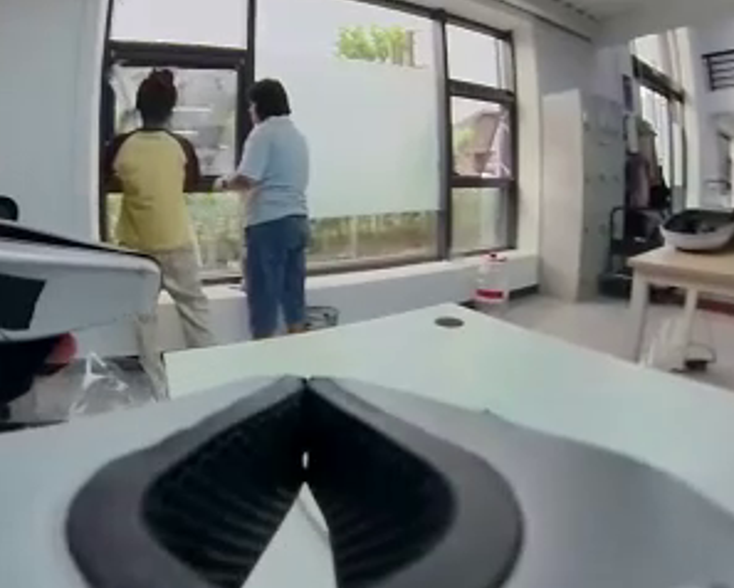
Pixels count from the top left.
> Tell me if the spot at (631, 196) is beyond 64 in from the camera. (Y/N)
Y
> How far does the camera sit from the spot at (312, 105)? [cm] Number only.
236.6
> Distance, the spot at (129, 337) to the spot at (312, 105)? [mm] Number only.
1940
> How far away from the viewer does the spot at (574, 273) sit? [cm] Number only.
323.6
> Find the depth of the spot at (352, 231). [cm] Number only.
283.0
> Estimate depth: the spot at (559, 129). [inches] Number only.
118.3
